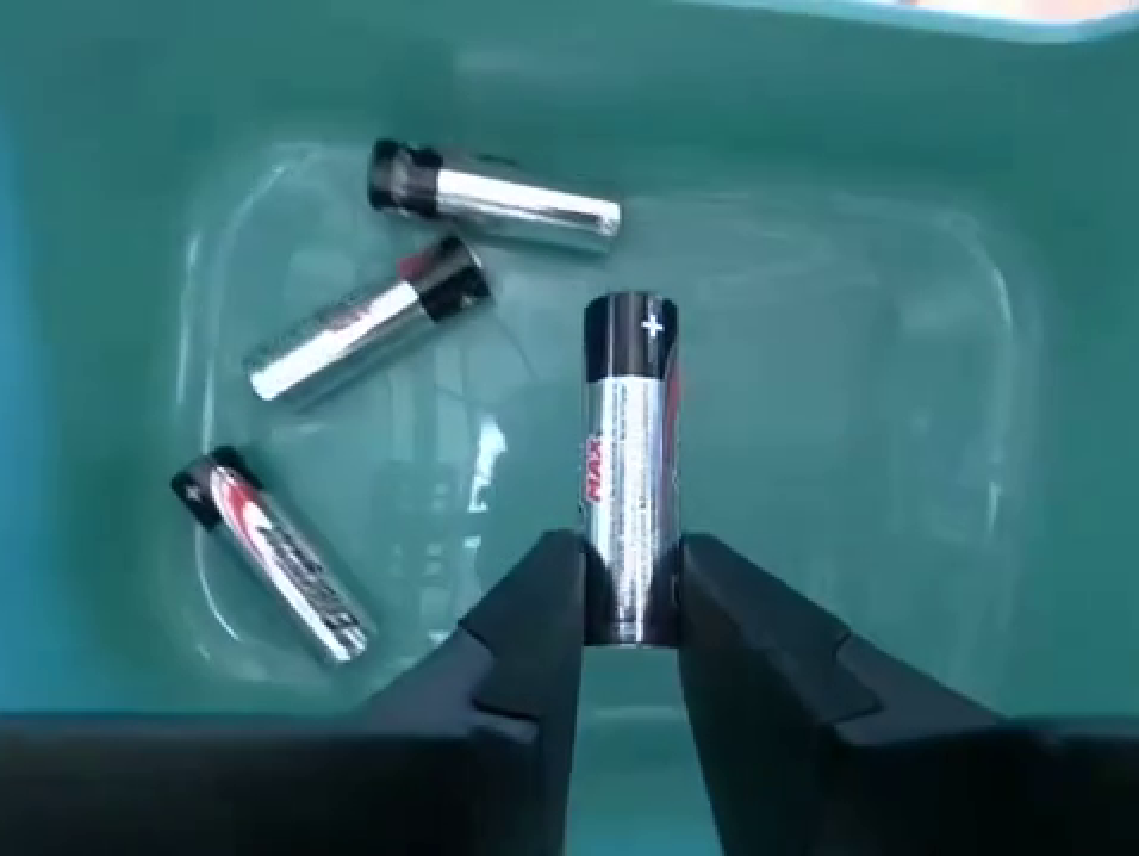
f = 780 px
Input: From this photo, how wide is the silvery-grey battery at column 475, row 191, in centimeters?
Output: 1.3 centimeters
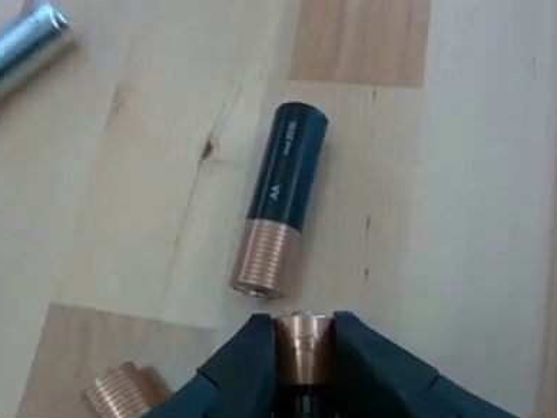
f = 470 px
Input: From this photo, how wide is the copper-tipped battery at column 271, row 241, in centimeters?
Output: 1.2 centimeters
